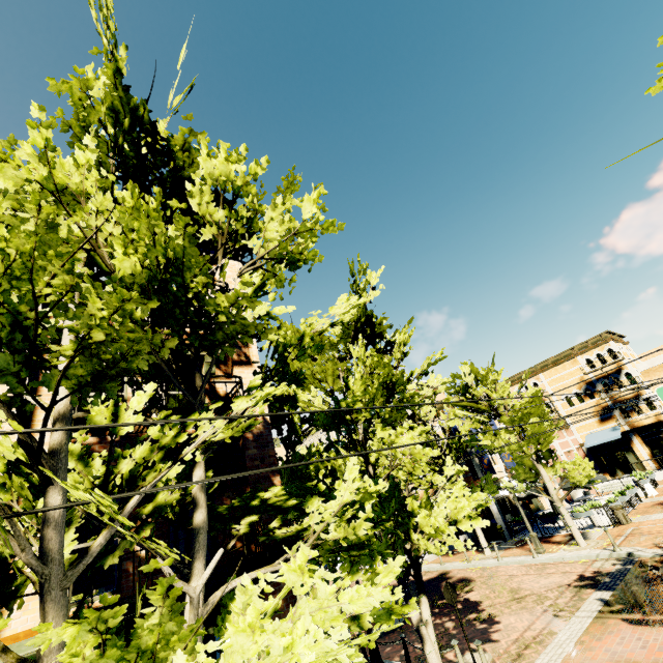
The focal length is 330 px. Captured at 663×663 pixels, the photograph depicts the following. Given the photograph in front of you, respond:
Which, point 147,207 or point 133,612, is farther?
point 133,612

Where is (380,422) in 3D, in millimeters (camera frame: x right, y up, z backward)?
(1367, -2519, -9211)

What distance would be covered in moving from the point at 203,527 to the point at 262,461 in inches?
179

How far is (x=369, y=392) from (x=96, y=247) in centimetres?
688

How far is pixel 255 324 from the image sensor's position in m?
4.14

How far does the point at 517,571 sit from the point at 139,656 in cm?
1915

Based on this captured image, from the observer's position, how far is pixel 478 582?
51.8 feet

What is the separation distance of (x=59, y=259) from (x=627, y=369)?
133ft

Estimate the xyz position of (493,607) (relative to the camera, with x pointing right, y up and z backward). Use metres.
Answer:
(6.13, -10.44, -12.54)

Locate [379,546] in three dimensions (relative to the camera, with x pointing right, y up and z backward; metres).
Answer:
(1.16, -5.18, -8.00)

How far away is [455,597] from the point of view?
8938 millimetres

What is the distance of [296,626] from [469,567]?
2123 centimetres

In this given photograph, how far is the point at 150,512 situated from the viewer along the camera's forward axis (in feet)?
12.4

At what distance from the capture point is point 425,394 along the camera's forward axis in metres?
12.0

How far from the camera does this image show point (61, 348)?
2926 millimetres

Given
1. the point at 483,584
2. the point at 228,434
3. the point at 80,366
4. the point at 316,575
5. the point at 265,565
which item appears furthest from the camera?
the point at 483,584

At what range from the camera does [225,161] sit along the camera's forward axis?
4.30 meters

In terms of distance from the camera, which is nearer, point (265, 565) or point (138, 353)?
point (138, 353)

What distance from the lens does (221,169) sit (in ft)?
14.1

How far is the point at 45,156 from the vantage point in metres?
3.17

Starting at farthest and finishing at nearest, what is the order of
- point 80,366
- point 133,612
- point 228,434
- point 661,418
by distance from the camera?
point 661,418, point 133,612, point 228,434, point 80,366

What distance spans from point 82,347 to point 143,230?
142cm

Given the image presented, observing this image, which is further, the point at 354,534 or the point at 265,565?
the point at 265,565
